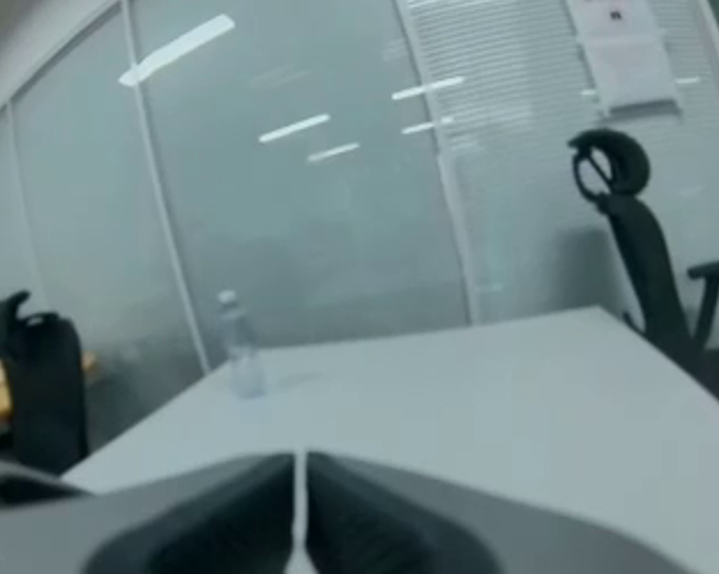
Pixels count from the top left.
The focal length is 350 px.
### Estimate the camera's range to pixel 19,65. (Unit: m) Round it. Tell me briefly.
Roughly 1.26 meters from the viewpoint.

### what depth is pixel 399,224 at
(Unit: m) Round it. Tell me briefly.
Looks like 1.12 meters.

### Has pixel 475,356 got more than 0.4 meters of space between it and the camera? Answer yes or no.
Yes.

### closest to cam between pixel 376,257 and pixel 305,393? Answer in a sentence.
It's pixel 305,393.

### For this image, determine the depth of pixel 194,127. (Unit: m) Round it. Tell me briefly.
About 1.17 meters.

### How far from the camera would you say pixel 581,464 is? (Unit: m) Round it. Answer in a sentence.
It's roughly 0.34 meters from the lens.

